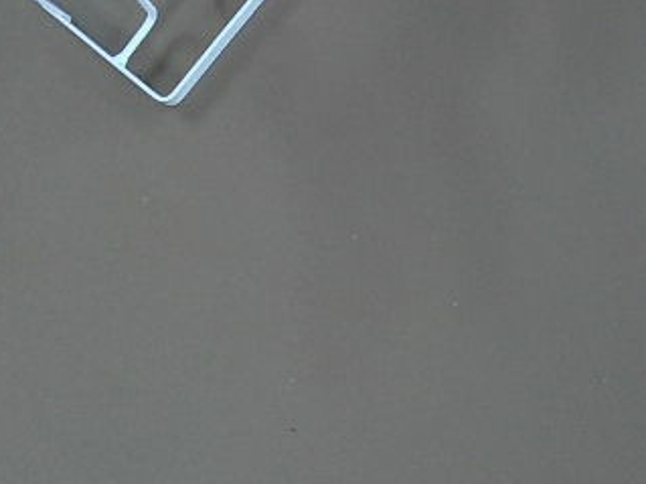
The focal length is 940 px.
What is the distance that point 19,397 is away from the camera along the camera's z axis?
0.37m

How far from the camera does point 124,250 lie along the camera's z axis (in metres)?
0.37

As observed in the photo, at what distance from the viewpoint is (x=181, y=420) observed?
0.37 meters

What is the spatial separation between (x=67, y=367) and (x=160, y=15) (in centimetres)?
14.3

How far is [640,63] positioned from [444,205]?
92mm

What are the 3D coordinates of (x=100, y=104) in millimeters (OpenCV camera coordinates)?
(-88, -54, 366)

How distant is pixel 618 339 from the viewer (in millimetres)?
361

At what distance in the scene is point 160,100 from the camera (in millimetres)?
364

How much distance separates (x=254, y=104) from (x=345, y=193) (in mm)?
50

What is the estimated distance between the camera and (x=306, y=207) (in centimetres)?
36.4

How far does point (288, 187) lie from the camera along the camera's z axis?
36.4cm

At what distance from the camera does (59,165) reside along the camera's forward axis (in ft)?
1.21

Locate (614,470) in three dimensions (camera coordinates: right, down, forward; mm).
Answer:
(109, 85, 362)

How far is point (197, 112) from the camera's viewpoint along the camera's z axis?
365mm

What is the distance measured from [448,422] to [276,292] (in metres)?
0.08

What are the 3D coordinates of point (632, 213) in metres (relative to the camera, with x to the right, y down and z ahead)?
(0.117, -0.011, 0.359)

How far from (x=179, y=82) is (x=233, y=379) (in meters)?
0.12
